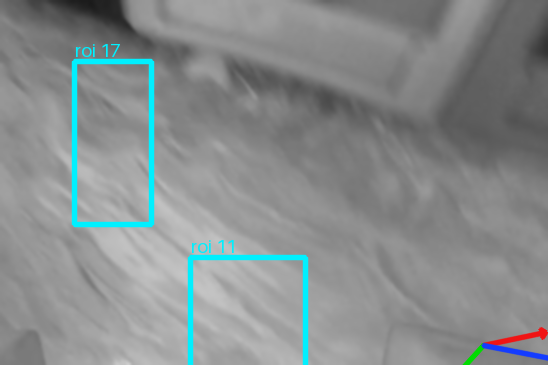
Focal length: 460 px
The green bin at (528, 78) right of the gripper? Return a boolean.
True
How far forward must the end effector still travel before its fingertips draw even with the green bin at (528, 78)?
5.7cm.
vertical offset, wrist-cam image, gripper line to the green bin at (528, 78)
Up 4.2cm.
